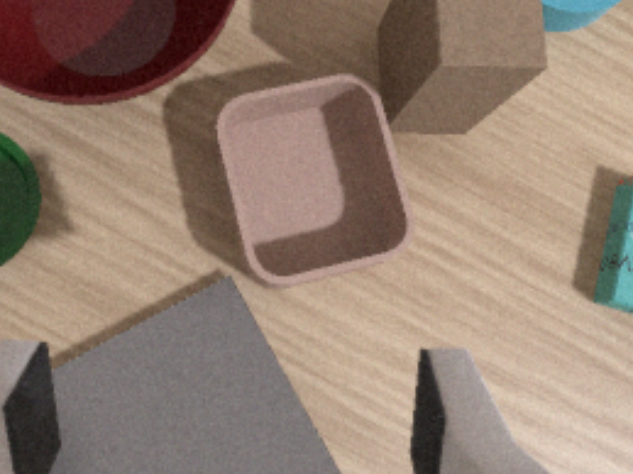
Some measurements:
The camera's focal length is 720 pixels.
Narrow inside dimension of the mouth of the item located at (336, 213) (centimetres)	5
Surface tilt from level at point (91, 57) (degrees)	0
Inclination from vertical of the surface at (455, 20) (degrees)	90
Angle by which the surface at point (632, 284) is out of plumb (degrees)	90
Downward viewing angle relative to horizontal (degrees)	79
